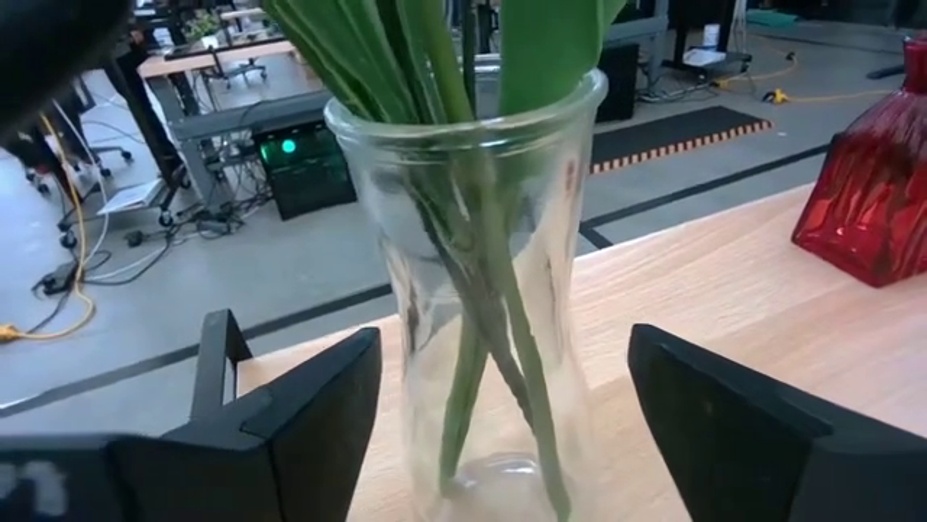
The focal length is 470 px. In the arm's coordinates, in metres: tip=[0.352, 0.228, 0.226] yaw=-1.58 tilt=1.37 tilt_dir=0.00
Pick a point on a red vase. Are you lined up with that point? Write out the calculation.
Red vase: pixel (877, 189)
Where the gripper would land if lowered vertically: (509, 347)
Gap right in the image ≈ 0.194 m
Gap up in the image ≈ 0.134 m
Image right, in the arm's axes = (cos(yaw), sin(yaw)) = (cos(-1.58), sin(-1.58)) = (-0.009, -1.000)
Image up, in the arm's axes = (-sin(yaw), cos(yaw)) = (1.000, -0.009)
Move = gap right · image right + gap up · image up = 0.194 · (-0.009, -1.000) + 0.134 · (1.000, -0.009) = (0.132, -0.195) m
New position = tip + move = (0.352, 0.228) + (0.132, -0.195) = (0.484, 0.033) m
Distance to move = √(0.132² + (-0.195)²) = 0.235 m
Lined up (within 0.02 m)? 0.235 ≥ 0.02, so no
